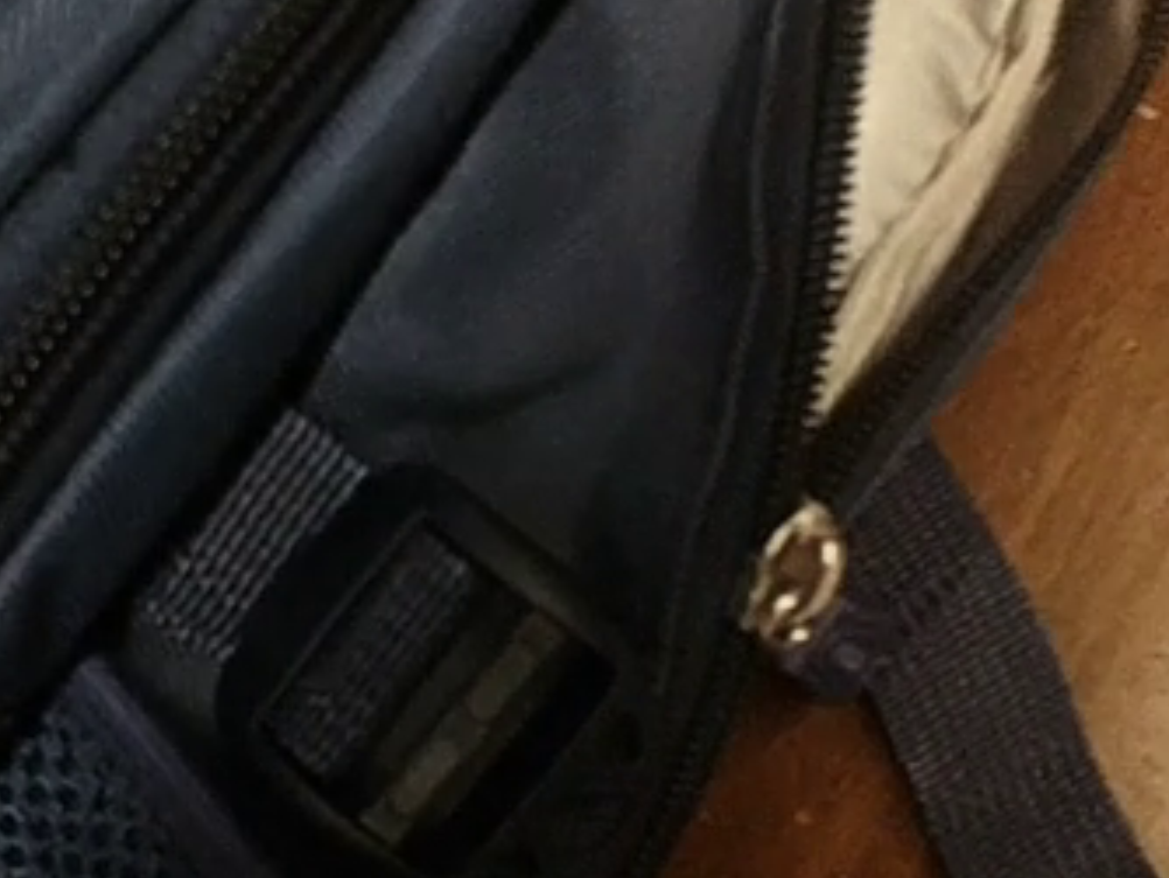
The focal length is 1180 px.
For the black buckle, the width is 0.029 m.
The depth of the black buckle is 0.103 m.
